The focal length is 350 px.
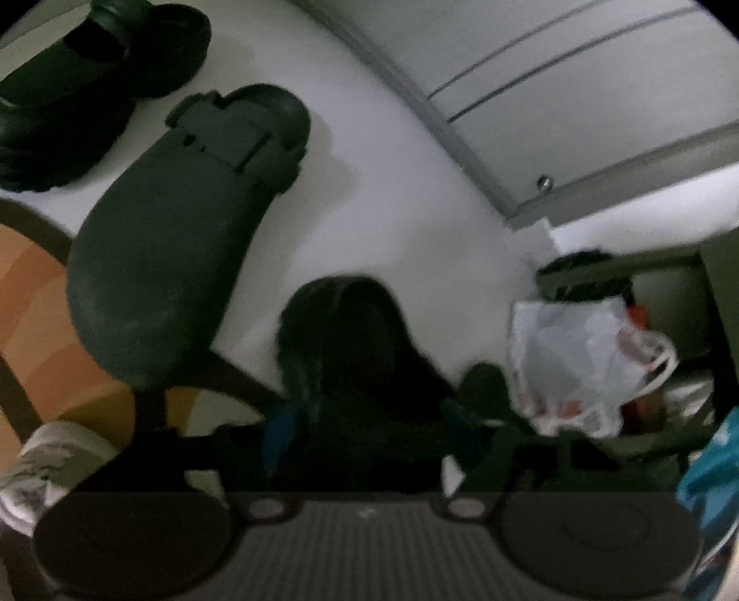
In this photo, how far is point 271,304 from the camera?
255 mm

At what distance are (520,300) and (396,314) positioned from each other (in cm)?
39.6

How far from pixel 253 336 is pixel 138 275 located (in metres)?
0.110

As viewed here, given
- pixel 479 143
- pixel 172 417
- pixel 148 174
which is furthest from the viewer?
pixel 479 143

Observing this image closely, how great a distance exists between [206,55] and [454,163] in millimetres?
424

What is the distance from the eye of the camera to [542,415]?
1.541 feet

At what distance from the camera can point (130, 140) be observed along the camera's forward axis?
0.193 metres

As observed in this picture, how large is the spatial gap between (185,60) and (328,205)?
20.2 cm

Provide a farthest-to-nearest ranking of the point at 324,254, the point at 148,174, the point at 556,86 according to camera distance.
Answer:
the point at 556,86 → the point at 324,254 → the point at 148,174

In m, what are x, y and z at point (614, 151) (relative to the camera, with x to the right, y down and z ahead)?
(0.410, -0.283, 0.394)

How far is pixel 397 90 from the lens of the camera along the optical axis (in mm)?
456

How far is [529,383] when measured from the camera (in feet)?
1.550

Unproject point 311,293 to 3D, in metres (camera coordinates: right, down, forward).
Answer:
(-0.038, -0.021, 0.239)

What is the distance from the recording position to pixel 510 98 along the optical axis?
1.360 ft

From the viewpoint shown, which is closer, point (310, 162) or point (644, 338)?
point (310, 162)

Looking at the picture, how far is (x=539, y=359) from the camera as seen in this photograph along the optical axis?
454mm

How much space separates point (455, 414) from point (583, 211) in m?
0.581

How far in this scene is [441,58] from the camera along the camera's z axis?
40.3cm

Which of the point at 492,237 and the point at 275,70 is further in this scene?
the point at 492,237

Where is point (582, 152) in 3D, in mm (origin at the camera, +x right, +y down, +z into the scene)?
(360, -283, 428)

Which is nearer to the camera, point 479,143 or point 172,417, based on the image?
point 172,417

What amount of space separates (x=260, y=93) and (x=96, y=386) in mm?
263

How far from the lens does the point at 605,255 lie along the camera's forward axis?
0.540m
